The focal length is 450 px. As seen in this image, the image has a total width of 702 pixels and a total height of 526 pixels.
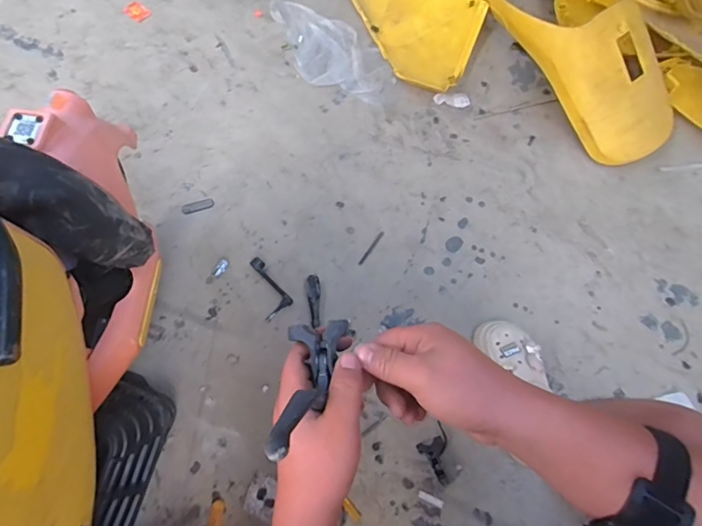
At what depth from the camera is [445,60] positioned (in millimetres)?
1172

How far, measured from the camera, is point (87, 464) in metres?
0.579

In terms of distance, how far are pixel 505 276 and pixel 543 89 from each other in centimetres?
51.9

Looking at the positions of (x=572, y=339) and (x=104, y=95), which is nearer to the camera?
(x=572, y=339)

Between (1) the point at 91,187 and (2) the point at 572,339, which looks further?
(2) the point at 572,339

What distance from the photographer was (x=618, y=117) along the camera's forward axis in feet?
3.464

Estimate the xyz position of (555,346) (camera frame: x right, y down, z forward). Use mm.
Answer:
(421, 171, 956)

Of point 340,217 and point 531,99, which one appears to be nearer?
point 340,217

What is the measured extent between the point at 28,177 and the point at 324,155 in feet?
2.353

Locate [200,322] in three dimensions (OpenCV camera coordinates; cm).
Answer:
(-31.0, 12.2, 92.4)

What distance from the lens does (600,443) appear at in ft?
1.051

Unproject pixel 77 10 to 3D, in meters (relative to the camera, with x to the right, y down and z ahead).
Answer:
(-0.738, -0.682, 1.190)

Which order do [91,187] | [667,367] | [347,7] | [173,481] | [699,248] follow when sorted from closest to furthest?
1. [91,187]
2. [173,481]
3. [667,367]
4. [699,248]
5. [347,7]

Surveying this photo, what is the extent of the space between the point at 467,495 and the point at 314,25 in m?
1.162

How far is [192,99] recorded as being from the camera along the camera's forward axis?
110.7 cm

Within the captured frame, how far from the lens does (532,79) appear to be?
1.174m

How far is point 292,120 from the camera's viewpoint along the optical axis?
1.099 meters

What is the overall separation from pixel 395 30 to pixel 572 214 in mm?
659

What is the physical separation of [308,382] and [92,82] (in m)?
1.099

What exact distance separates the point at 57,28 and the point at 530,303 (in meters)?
1.368

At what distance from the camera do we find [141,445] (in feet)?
2.389

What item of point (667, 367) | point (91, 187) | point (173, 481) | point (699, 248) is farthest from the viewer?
point (699, 248)

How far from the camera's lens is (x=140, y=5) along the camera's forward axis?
1202 millimetres
